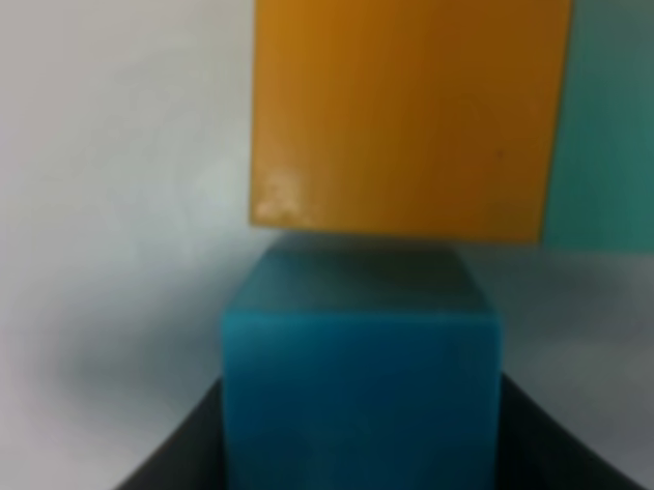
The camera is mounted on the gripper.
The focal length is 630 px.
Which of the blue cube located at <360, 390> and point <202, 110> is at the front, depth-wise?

The blue cube located at <360, 390>

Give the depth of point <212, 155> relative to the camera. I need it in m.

Roughly 0.125 metres

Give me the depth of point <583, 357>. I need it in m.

Roughly 0.128 metres

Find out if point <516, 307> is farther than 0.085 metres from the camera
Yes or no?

Yes

